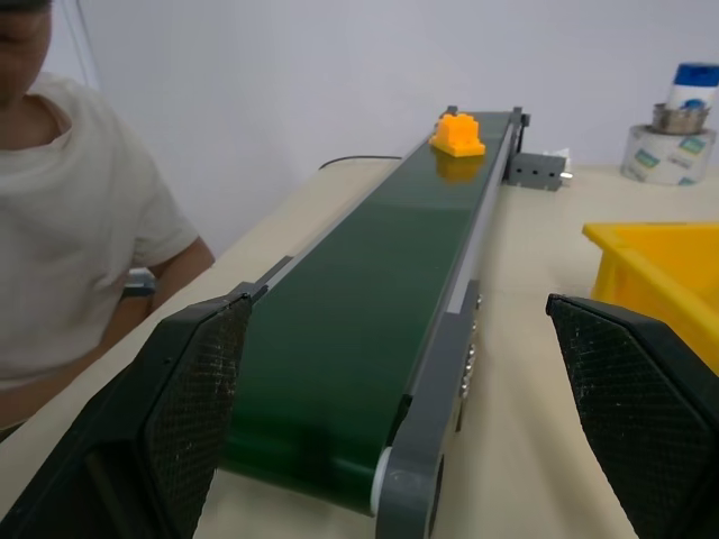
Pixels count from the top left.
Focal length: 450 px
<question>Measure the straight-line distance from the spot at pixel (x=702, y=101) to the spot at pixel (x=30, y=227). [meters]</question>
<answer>0.785 meters</answer>
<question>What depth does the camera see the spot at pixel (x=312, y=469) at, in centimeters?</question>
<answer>13.2 centimeters</answer>
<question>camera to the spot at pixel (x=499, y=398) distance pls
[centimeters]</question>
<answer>23.7 centimeters</answer>
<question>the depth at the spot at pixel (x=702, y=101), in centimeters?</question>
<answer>51.1 centimeters</answer>
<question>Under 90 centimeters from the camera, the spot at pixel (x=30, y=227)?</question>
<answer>yes</answer>
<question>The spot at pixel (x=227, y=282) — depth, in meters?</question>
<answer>0.382 meters</answer>
